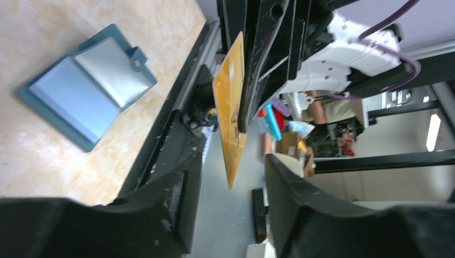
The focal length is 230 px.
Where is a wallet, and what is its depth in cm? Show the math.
Position in the image: (79, 94)
Opposite edges: (51, 123), (129, 43)
Apparent size = √((129 - 51)² + (123 - 43)²) = 112 px
Actual size ≈ 14.8 cm
Depth = focal length · actual size / apparent size = 230 · 14.8 / 112 = 30.4 cm
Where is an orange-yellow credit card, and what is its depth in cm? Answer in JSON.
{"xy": [228, 80], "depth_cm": 11.9}
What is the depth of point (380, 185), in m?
4.141
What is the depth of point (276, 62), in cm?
18.2
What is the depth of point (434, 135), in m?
3.743
